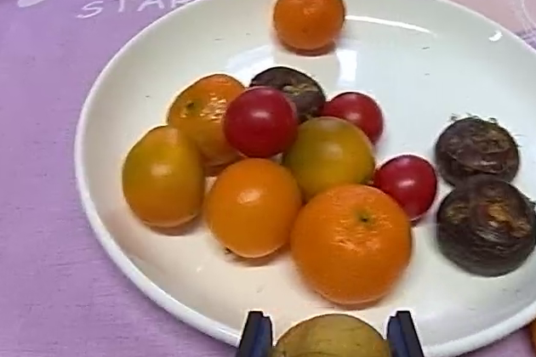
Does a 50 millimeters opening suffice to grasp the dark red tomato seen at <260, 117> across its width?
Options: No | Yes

Yes

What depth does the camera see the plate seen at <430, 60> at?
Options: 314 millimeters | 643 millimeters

314 millimeters

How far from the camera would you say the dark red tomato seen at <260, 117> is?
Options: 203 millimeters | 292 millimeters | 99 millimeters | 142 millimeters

203 millimeters

